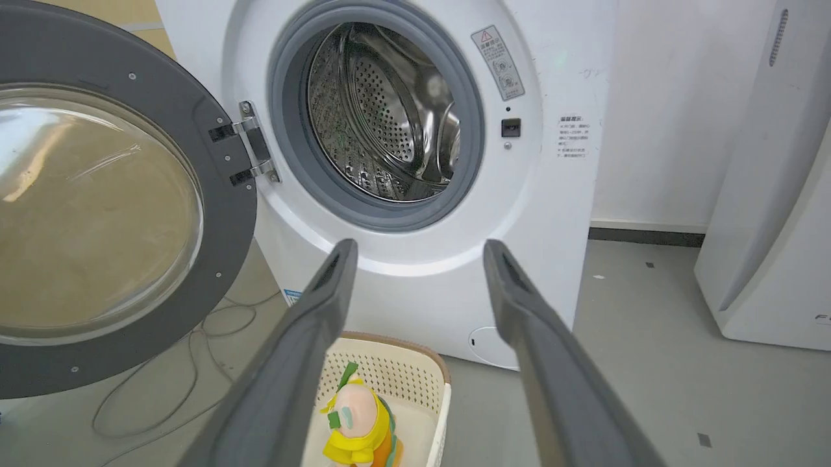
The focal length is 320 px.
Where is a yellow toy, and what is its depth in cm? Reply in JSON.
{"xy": [365, 445], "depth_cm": 43.8}
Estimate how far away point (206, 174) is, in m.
0.470
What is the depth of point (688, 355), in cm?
59.4
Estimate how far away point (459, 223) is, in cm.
48.2
